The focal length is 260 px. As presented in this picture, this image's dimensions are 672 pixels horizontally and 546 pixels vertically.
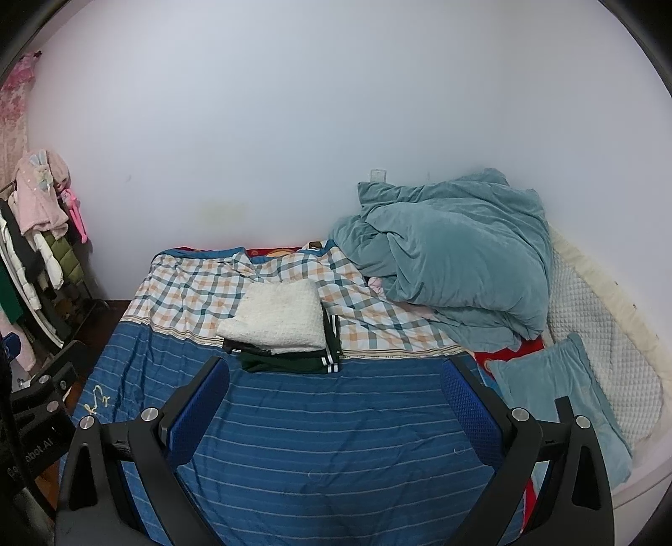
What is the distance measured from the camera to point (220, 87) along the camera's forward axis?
88.5cm

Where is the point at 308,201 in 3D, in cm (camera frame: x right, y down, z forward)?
(-16.2, -49.0, 138.7)

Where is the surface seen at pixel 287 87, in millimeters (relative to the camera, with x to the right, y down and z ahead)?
(-244, -972, 943)

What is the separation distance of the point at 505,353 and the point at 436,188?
0.942 m

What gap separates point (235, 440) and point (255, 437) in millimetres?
66

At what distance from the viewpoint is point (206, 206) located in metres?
1.308

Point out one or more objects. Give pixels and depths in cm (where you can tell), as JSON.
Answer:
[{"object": "teal pillow", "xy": [559, 390]}, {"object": "crumpled teal duvet", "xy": [453, 252], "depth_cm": 98.1}]

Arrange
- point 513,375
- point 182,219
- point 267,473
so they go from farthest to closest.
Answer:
point 182,219, point 513,375, point 267,473

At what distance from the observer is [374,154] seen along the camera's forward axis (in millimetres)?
1220

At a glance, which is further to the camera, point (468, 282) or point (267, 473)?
point (468, 282)

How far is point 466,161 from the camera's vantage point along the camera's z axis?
1.231 m

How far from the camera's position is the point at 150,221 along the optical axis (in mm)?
1286

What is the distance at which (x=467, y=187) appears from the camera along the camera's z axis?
1.189m

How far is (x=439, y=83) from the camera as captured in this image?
3.051 ft

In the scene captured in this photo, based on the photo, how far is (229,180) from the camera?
123.2cm

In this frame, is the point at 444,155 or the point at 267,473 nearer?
the point at 267,473

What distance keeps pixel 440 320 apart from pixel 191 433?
3.872 ft

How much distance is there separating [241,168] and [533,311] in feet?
5.303
